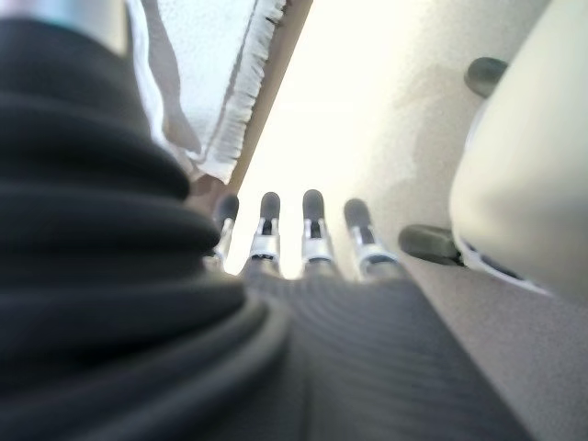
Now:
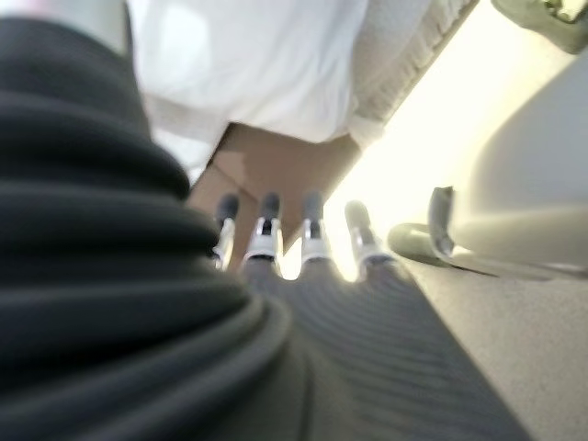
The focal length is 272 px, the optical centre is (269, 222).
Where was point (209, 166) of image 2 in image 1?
hidden
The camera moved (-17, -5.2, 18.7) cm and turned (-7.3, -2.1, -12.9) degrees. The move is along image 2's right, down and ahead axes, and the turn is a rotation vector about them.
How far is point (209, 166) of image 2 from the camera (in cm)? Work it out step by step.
Match in image 1: hidden, so can't triangulate
Depth by eye ≈ 42.0 cm
